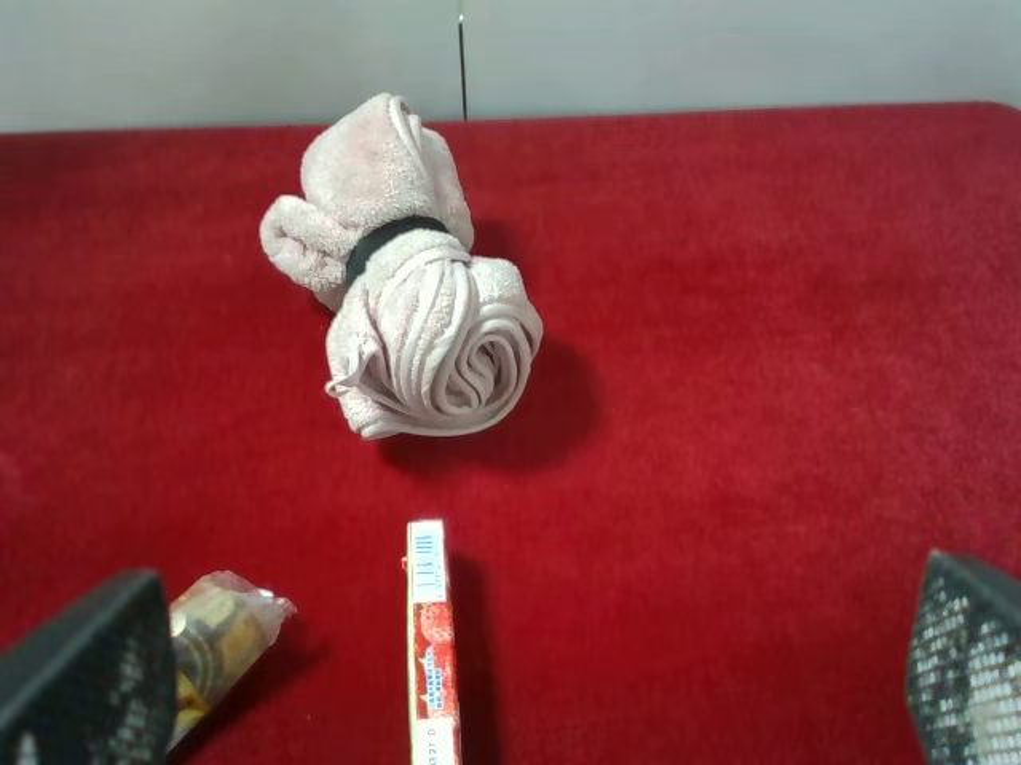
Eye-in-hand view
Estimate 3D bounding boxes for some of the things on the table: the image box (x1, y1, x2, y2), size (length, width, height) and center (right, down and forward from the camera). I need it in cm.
1. pink rolled towel: [260, 94, 542, 438]; [15.8, 9.9, 9.8]; [-5.6, -4.7, 47.3] cm

